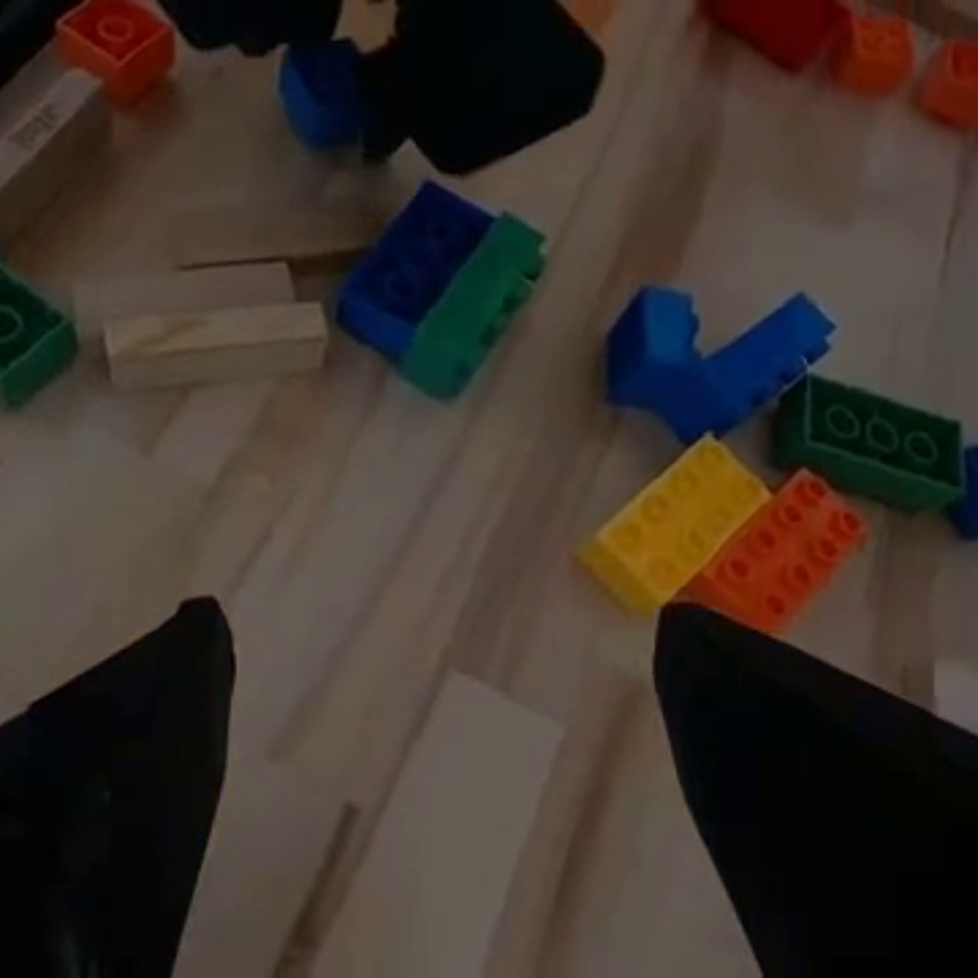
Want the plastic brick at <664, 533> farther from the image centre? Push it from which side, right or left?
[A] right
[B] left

B

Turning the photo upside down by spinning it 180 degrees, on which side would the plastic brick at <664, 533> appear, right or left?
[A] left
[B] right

A

